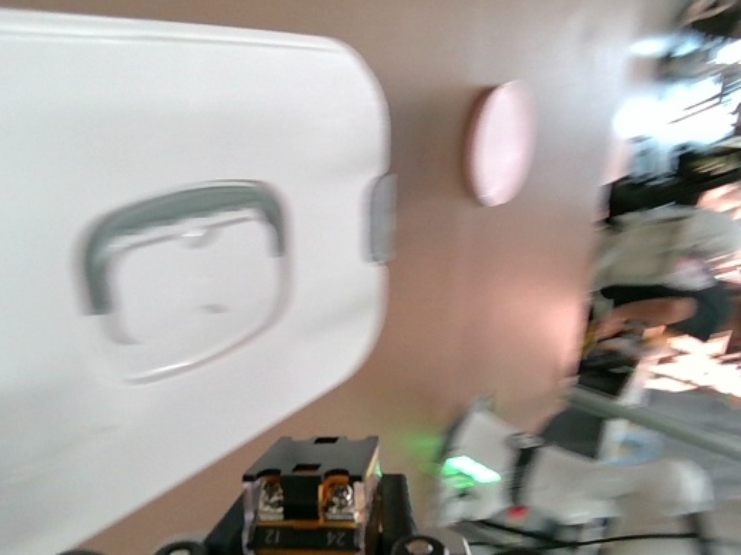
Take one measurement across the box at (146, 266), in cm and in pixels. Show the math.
Physical size ≈ 24.1 cm
Edge pixels: (146, 22), (146, 501)
Size in pixels = 501 − 22 = 479 px
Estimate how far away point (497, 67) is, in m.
0.797
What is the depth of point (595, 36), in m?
1.076
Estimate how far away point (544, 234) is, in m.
1.126
